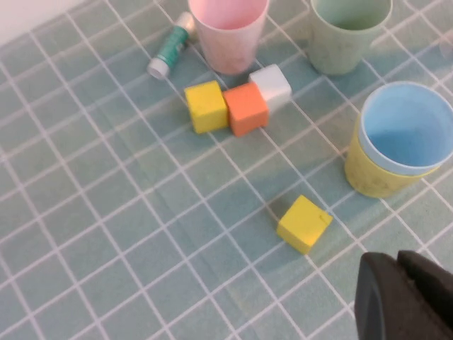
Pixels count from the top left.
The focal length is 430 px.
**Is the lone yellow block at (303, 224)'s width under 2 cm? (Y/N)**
N

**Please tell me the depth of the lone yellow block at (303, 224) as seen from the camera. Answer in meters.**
about 0.377 m

